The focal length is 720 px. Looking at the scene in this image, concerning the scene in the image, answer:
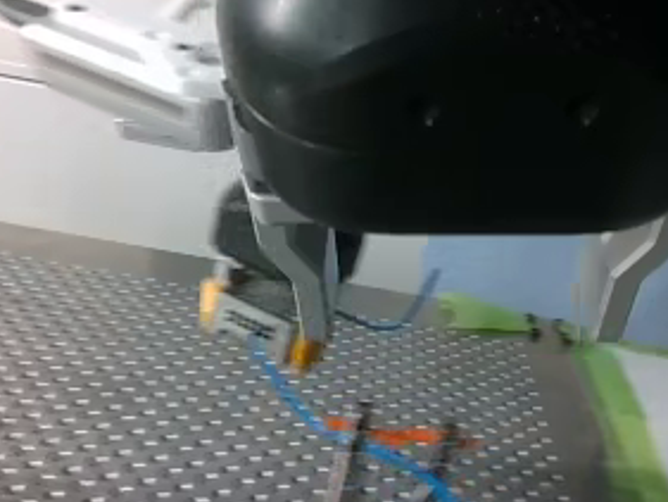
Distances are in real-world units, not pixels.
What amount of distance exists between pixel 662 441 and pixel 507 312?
0.19 m

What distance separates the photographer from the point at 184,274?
644 mm

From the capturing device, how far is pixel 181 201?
1138 millimetres

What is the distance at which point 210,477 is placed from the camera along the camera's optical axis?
40.9 cm

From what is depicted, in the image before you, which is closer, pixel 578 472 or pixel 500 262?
pixel 578 472

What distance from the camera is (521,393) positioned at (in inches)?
21.14

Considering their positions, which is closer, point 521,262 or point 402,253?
point 521,262

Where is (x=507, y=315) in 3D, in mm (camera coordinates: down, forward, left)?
(60, 659, -161)

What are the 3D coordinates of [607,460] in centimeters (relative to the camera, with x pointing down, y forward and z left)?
(14.2, 47.0, -18.5)

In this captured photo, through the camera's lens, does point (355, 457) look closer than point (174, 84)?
Yes

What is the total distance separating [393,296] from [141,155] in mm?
594

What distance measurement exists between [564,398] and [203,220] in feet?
2.40

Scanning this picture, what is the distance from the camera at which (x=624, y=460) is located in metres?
0.47

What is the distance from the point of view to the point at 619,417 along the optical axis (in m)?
0.52

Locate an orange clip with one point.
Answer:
(400, 436)

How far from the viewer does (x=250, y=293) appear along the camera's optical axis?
367mm

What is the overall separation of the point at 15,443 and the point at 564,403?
1.214 feet

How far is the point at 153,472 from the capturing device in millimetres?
405
